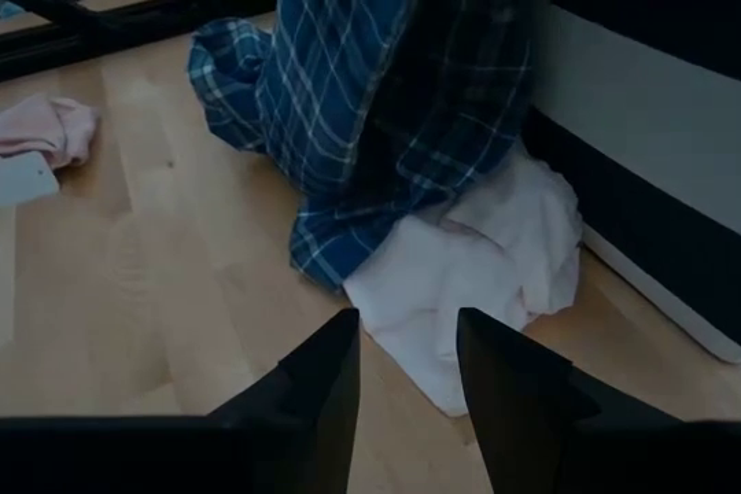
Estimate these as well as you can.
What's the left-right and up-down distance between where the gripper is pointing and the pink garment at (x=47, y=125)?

289 mm left, 22 mm up

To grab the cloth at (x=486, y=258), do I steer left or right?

right

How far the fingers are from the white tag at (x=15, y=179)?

about 386 mm

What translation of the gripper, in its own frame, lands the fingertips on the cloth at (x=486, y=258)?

54 mm right, 34 mm down, 130 mm forward

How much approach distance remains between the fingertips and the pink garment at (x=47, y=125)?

about 300 mm

